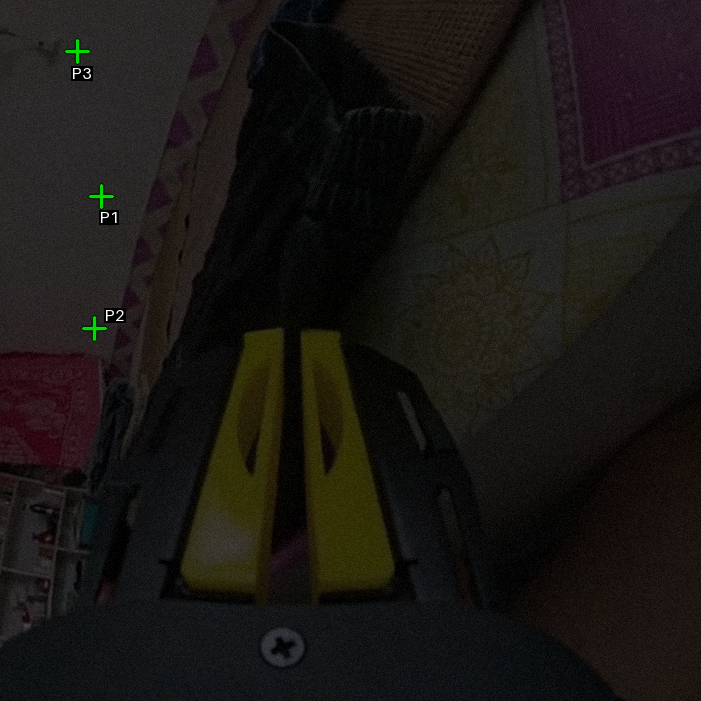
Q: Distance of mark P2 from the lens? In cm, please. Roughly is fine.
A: 370 cm
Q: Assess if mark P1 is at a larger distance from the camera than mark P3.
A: Yes
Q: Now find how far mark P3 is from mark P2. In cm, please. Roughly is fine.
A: 270 cm
